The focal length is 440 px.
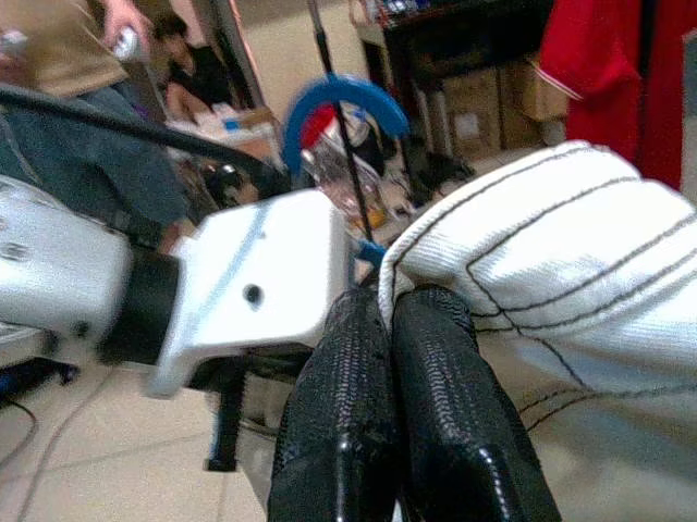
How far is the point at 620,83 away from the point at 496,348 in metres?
0.834

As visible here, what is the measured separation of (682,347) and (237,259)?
11.6cm

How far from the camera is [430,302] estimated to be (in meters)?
0.080

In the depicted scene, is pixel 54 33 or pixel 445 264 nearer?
pixel 445 264

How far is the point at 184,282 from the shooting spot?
0.522ft

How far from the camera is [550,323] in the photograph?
87mm

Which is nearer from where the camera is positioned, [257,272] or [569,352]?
[569,352]

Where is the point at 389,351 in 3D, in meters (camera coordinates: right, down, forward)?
(0.007, 0.016, 0.073)

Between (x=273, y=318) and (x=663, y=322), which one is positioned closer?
(x=663, y=322)

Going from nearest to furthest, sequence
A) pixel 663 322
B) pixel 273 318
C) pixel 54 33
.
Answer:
1. pixel 663 322
2. pixel 273 318
3. pixel 54 33

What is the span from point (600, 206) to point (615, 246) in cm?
1.1

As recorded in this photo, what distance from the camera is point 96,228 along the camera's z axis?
6.23 inches

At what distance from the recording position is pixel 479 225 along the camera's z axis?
0.086 metres

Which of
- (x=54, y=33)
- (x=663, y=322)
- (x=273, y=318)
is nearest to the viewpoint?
(x=663, y=322)

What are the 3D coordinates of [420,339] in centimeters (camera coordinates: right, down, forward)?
(1.2, 1.3, 7.0)

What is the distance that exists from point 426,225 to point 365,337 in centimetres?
2.8

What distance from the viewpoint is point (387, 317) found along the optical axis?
3.22 inches

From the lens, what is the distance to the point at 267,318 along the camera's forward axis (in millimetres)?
123

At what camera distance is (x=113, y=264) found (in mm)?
154

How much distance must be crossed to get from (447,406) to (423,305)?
0.076 feet

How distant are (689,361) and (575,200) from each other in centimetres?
3.4

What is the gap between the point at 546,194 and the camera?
88mm

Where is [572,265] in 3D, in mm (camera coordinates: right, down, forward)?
(41, 2, 80)
